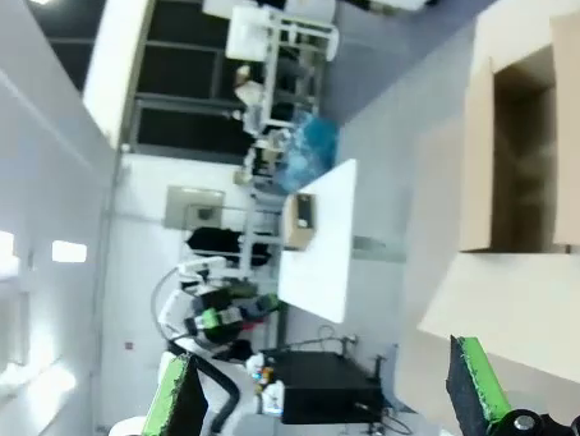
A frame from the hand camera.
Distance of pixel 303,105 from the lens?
Roughly 4.67 m

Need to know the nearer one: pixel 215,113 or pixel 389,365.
Pixel 389,365

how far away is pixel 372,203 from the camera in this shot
Roughly 3.40 m

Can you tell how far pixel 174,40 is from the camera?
Roughly 5.11 m

